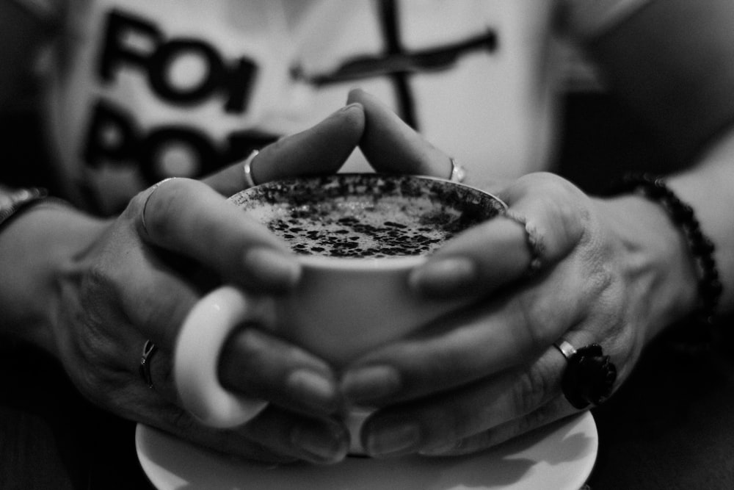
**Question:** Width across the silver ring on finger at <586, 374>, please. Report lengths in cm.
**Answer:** approximately 2.2 centimeters

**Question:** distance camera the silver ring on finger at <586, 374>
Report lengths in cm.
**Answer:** approximately 27.7 centimeters

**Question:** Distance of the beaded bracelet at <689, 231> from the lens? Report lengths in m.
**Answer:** approximately 0.372 meters

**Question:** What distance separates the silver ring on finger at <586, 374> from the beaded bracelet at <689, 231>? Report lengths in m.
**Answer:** approximately 0.122 meters

